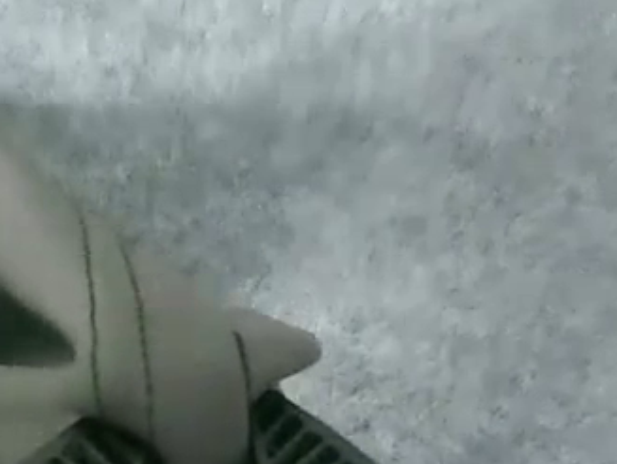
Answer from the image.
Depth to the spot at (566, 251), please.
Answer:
about 25.7 centimetres
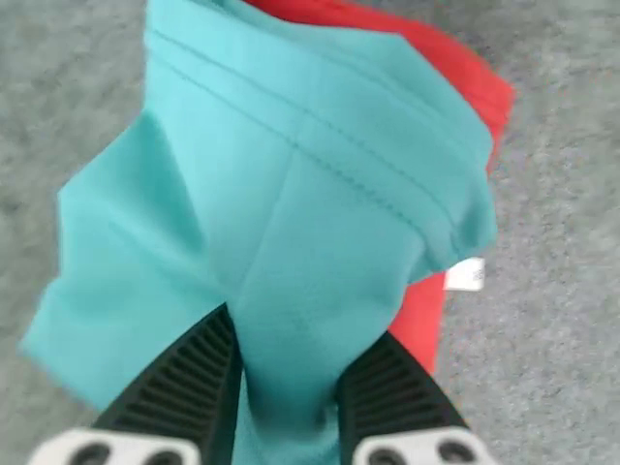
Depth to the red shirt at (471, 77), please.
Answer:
about 17.6 centimetres
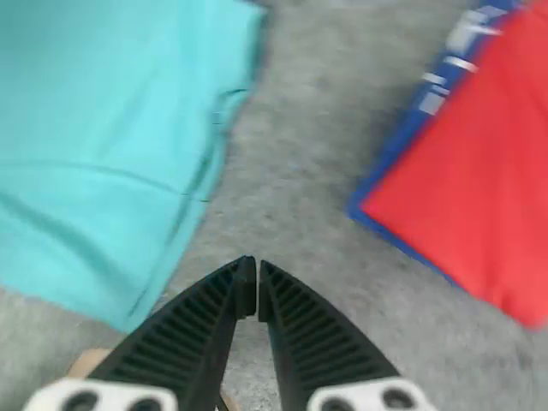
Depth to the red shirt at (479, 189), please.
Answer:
about 23.1 centimetres
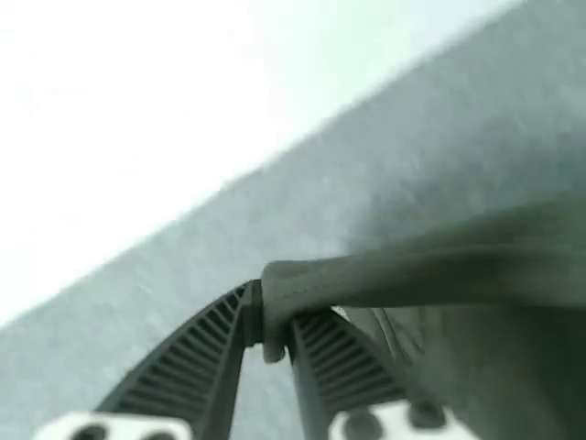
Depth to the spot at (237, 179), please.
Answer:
about 40.5 centimetres
